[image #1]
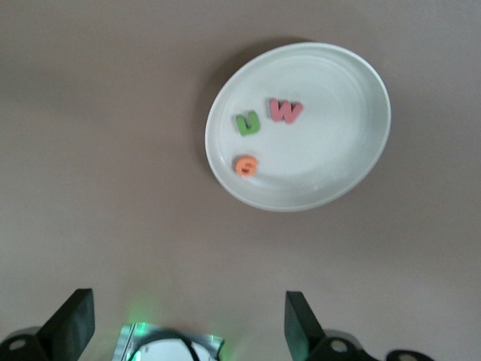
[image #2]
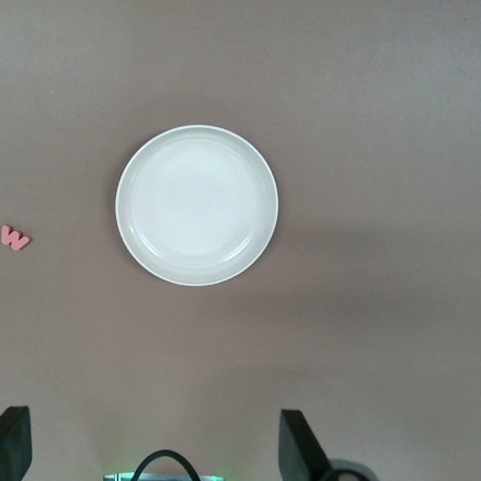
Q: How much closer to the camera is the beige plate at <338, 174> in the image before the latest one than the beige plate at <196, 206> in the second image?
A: 5.6 inches
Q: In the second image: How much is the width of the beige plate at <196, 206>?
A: approximately 7.8 inches
